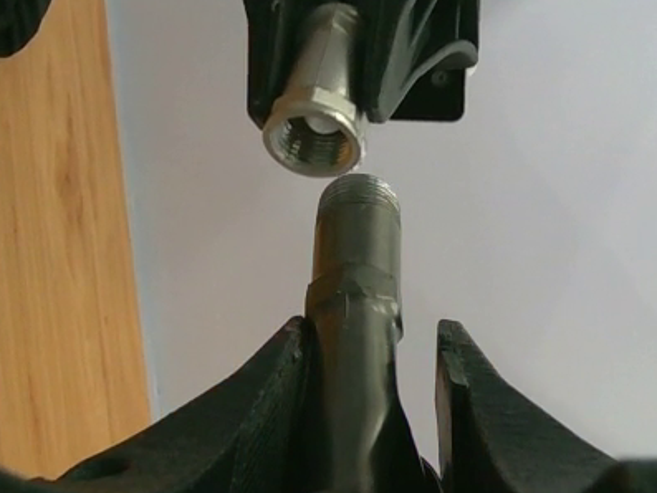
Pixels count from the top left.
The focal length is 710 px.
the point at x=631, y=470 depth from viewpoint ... 3.3 cm
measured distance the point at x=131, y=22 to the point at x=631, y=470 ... 90.8 cm
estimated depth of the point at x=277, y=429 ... 10.2 cm
